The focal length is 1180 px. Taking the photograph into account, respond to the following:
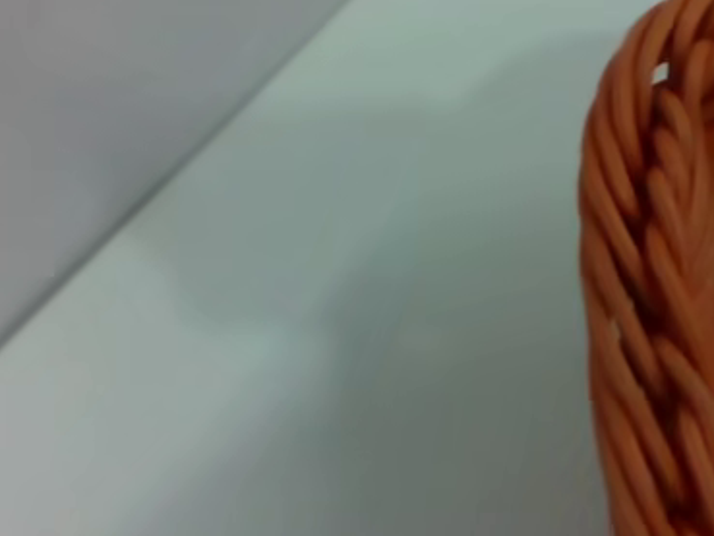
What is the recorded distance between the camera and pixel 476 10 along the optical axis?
0.910 feet

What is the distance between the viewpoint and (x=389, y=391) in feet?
0.85

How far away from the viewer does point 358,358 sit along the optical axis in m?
0.26

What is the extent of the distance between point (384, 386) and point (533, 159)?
0.202 ft

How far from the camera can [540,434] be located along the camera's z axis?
25.1 centimetres

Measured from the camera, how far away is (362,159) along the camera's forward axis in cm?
27.3

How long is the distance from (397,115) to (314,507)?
0.09 meters

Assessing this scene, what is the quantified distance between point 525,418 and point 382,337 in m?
0.04

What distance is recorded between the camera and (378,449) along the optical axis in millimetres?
257

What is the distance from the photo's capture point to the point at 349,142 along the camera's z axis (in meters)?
0.28

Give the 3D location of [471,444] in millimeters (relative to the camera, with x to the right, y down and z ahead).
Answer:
(25, 38, 253)

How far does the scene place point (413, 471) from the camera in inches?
10.03

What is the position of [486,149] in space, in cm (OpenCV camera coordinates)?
(3.0, -2.7, 26.8)

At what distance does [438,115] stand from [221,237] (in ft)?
0.19

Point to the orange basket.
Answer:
[676, 360]
